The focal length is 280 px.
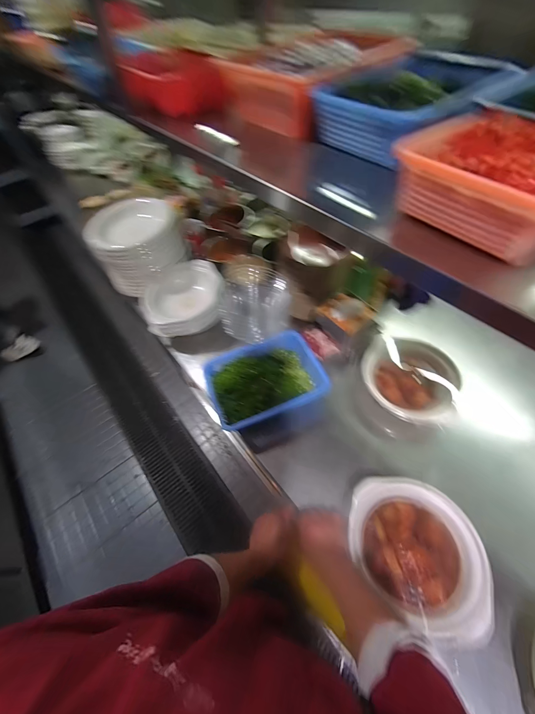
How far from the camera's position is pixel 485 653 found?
1.675 ft

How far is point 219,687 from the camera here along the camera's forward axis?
23.2cm

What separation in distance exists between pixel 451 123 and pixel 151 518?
1.69 metres

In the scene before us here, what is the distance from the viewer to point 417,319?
992mm

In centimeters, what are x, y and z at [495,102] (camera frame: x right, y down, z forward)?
(32.5, -36.3, 40.6)

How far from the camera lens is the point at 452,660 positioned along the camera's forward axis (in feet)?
1.62

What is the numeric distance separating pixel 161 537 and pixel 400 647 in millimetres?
1290

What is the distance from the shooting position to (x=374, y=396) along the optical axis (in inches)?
30.50

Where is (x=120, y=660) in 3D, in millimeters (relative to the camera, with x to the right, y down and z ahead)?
(-113, 235, 220)

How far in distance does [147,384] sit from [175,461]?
0.50 meters

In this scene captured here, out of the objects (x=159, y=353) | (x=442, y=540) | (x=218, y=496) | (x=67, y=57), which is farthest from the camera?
(x=159, y=353)

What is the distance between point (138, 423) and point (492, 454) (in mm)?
1579

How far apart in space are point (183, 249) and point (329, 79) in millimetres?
690

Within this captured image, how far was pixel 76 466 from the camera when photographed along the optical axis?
1472mm

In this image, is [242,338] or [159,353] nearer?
[242,338]

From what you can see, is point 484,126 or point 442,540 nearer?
point 484,126

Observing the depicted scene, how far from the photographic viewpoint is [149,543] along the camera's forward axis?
1.33m

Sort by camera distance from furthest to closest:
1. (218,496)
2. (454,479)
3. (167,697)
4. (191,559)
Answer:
(218,496), (454,479), (191,559), (167,697)

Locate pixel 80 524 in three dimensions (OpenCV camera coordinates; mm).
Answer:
(-885, 796, 1348)

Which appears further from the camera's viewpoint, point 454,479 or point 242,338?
point 242,338

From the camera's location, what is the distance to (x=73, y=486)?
1427 mm

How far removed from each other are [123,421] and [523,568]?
1703 mm

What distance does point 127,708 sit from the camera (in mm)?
190
